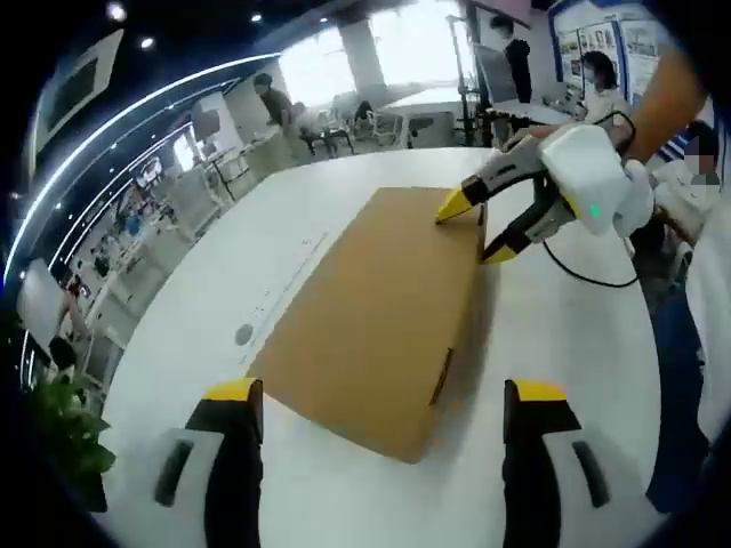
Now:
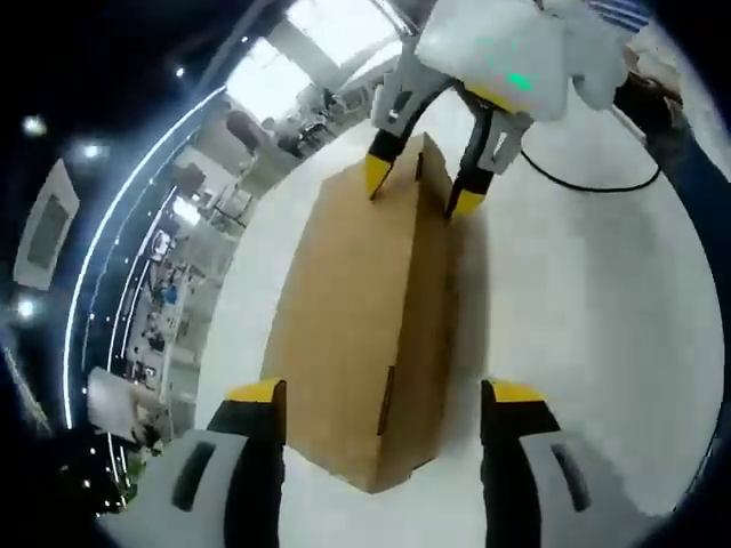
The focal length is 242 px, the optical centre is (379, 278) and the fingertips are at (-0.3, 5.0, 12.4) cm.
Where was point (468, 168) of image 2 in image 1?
[515, 231]
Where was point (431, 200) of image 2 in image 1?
[481, 243]
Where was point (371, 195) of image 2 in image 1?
[439, 220]
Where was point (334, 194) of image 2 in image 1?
[391, 203]
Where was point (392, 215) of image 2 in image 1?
[458, 244]
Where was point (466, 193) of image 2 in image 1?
[506, 248]
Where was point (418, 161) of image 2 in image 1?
[481, 211]
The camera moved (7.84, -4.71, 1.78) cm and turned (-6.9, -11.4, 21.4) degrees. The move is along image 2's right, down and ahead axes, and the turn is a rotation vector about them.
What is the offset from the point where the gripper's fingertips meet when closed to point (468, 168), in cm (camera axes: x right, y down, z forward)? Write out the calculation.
In image 1: (515, 231)
Lens distortion: too large to triangulate
Depth ~ 15.8 cm
Right of the camera ~ 6.6 cm
Down from the camera ~ -8.2 cm
From the fingertips = (right, down, depth) - fingertips = (6.6, -8.2, 15.8) - (-0.3, 5.0, 12.4) = (6.9, -13.2, 3.4) cm
Would the fingertips close on that exact spot? no
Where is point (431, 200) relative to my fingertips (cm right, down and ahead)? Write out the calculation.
In image 1: (481, 243)
Lens distortion: small
With the camera's turn undone = (481, 243) rotated by (6.9, 11.4, -21.4) degrees = (518, 157)
Shift in x = 518 - 431 = 87 px
Pixels from centre = 518 - 379 = 139 px
Depth = (focal length * move right - pixels from centre * move ahead) / shift = (242 * 7.84 - 139 * 1.78) / 87 = (1897.28 - 247.42) / 87 = 1649.86 / 87 = 19.0 cm
Right of the camera ~ 4.3 cm
Down from the camera ~ -6.5 cm
From the fingertips = (right, down, depth) - fingertips = (4.3, -6.5, 19.0) - (-0.3, 5.0, 12.4) = (4.6, -11.5, 6.6) cm
Would the fingertips close on that exact spot? no
